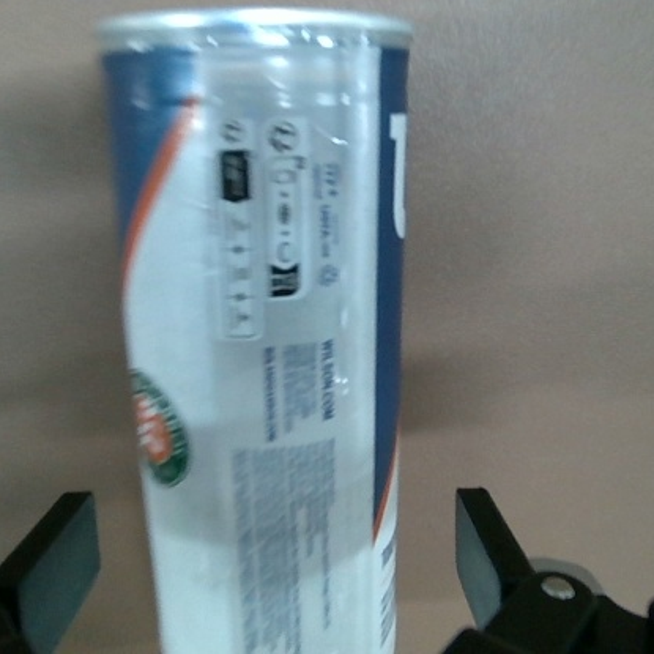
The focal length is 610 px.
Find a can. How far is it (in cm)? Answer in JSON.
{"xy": [259, 117], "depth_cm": 12.0}
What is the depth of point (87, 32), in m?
0.187
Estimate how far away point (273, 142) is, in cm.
12.1
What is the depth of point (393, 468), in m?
0.161
